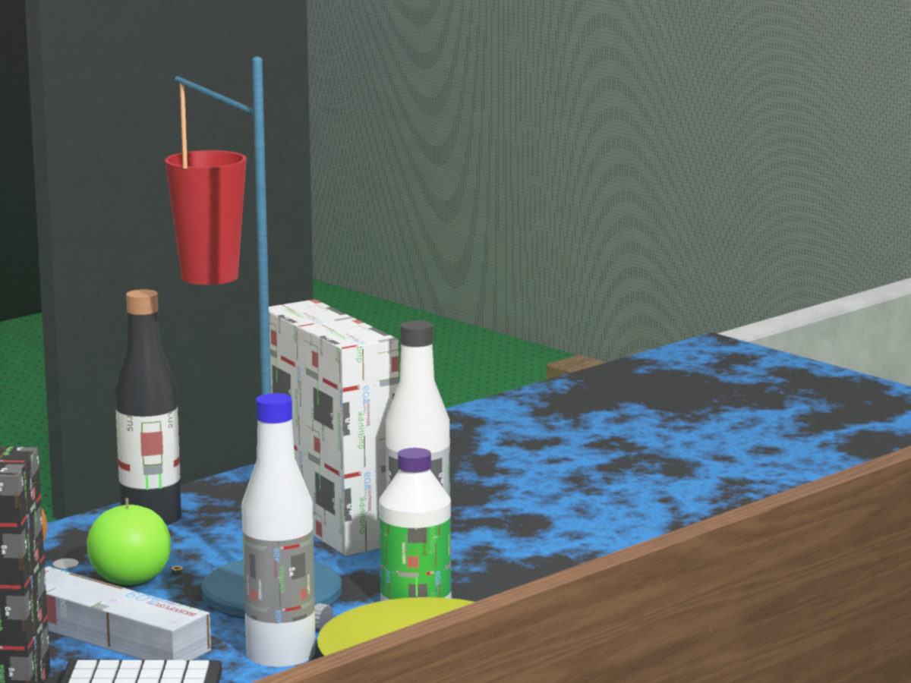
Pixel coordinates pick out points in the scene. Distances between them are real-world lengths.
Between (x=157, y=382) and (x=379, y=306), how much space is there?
12.808 ft

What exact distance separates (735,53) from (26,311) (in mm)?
1970

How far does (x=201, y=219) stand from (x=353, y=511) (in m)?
0.316

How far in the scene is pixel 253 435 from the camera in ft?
16.790

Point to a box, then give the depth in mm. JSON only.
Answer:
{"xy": [124, 619], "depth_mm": 2159}

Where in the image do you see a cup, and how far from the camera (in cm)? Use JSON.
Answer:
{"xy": [207, 213], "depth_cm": 229.9}

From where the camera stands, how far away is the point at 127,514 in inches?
90.69

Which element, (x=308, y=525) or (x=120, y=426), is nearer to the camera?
(x=308, y=525)

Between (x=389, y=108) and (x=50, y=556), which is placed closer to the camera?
(x=50, y=556)

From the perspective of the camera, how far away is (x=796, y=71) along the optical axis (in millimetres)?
5254

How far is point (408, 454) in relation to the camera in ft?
7.306

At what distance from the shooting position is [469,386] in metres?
5.681

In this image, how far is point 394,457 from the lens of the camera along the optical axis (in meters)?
2.335

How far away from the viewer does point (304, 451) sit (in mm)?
2432

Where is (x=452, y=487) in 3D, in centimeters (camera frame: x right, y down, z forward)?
(-0.3, 15.0, 257.5)

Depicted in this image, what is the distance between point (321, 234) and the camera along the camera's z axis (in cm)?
653.2

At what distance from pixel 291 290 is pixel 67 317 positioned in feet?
1.781

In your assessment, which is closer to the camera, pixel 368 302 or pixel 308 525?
pixel 308 525

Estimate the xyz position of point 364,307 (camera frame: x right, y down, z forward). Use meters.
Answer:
(-0.231, -0.085, 6.321)
